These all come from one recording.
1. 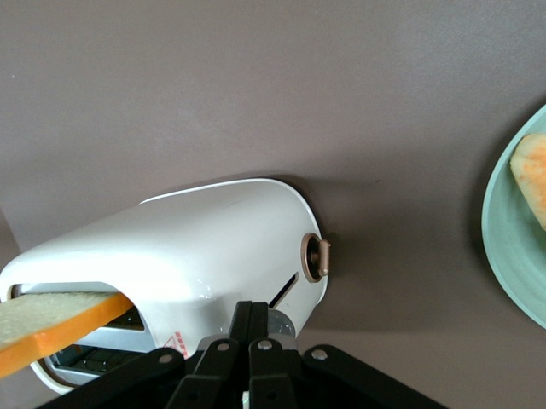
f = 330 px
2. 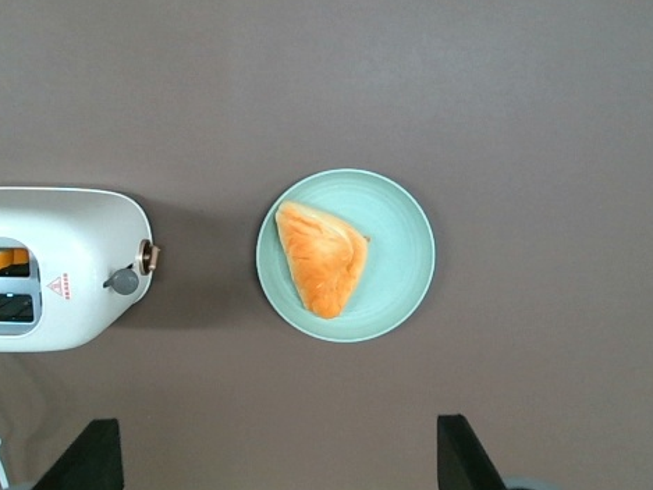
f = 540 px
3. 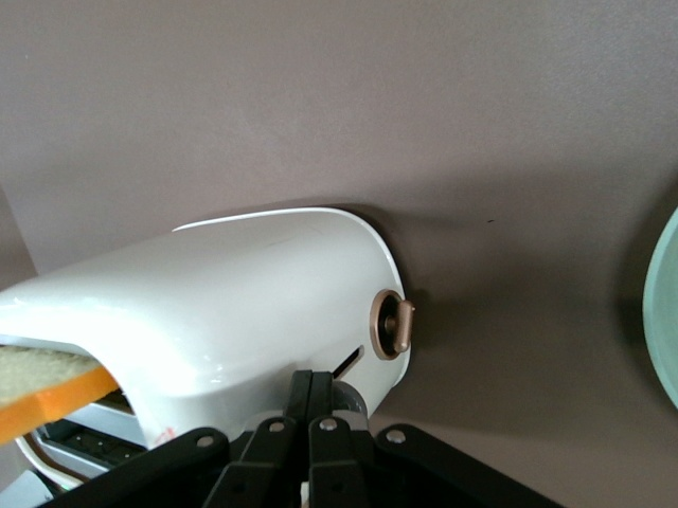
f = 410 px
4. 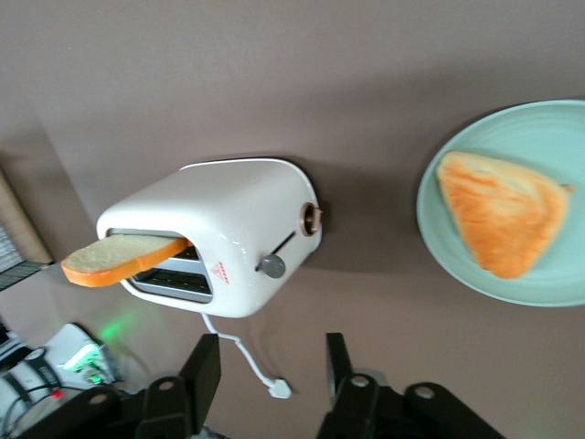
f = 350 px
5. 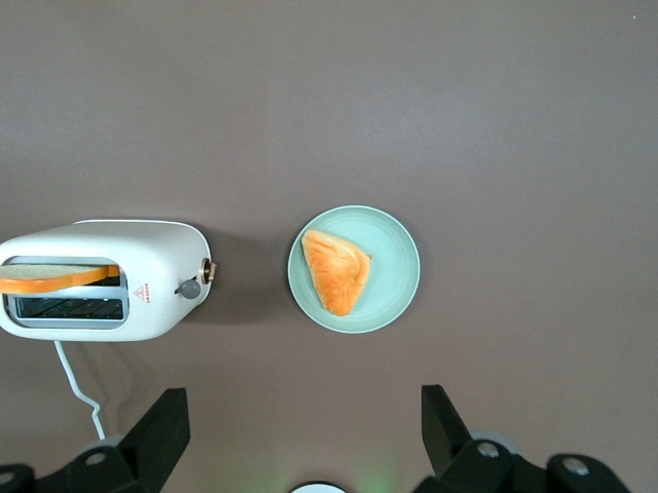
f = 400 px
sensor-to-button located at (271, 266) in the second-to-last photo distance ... 31.7 centimeters
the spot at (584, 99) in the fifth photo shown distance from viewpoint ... 57.1 centimeters
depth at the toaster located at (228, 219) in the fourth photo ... 31.8 centimeters
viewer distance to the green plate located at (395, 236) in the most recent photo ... 59.5 centimeters
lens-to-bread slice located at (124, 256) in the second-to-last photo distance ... 32.8 centimeters
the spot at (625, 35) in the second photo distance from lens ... 57.2 centimeters
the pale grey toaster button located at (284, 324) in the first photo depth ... 15.6 centimeters
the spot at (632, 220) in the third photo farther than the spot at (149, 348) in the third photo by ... 4.3 centimeters
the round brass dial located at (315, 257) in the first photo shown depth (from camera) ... 25.7 centimeters
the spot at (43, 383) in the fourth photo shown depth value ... 94.5 centimeters
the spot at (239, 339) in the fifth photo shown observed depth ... 63.7 centimeters
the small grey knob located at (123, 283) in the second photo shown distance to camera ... 47.5 centimeters
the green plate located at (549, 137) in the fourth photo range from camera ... 28.8 centimeters
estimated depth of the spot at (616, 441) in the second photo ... 67.1 centimeters
